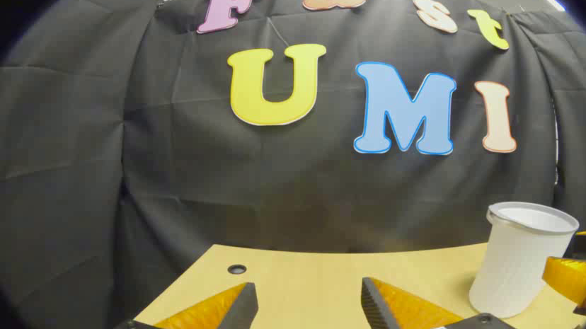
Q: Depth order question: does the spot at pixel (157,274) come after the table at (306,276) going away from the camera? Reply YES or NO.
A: YES
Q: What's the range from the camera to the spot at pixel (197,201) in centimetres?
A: 72.1 cm
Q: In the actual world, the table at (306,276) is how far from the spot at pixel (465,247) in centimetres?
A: 65.7 cm
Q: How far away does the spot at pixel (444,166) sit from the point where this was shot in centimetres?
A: 65.3 cm
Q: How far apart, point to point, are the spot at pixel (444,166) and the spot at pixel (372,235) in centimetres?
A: 37.4 cm
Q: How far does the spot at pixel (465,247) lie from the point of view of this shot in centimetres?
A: 63.7 cm
